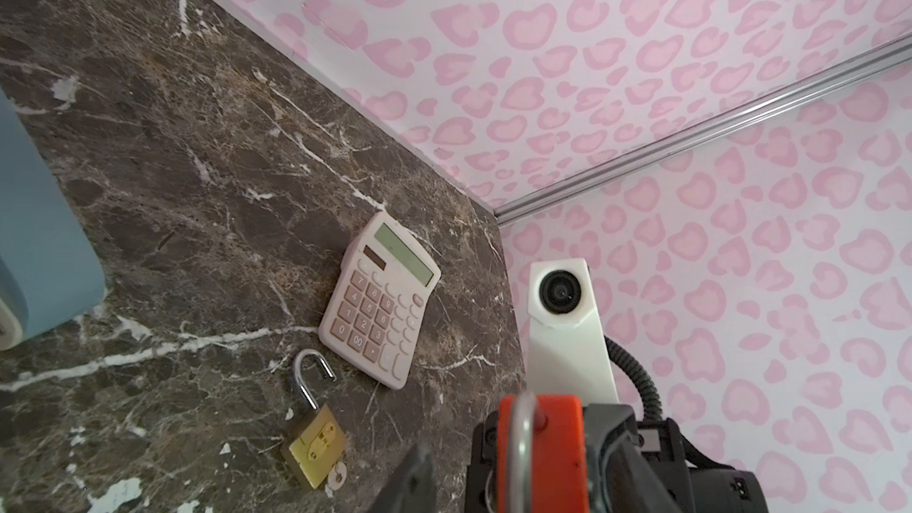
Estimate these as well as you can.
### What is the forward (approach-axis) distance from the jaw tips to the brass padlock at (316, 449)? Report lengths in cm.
16.1 centimetres

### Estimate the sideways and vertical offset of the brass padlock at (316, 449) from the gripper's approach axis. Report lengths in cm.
left 15.5 centimetres; down 20.5 centimetres

